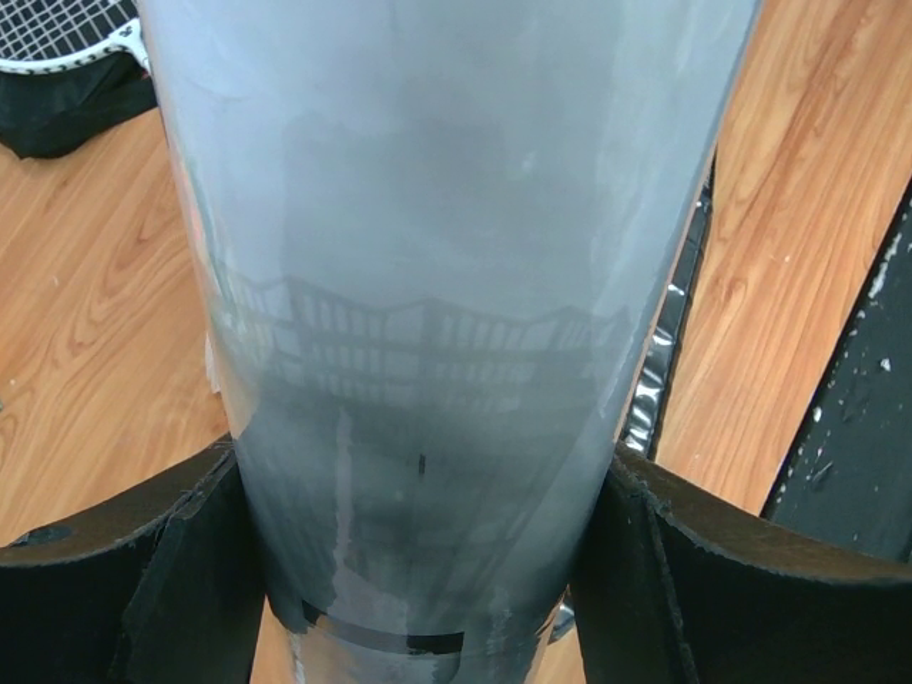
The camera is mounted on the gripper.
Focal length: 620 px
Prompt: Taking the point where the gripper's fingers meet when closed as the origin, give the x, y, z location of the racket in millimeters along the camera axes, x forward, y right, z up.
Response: 235, -253, 214

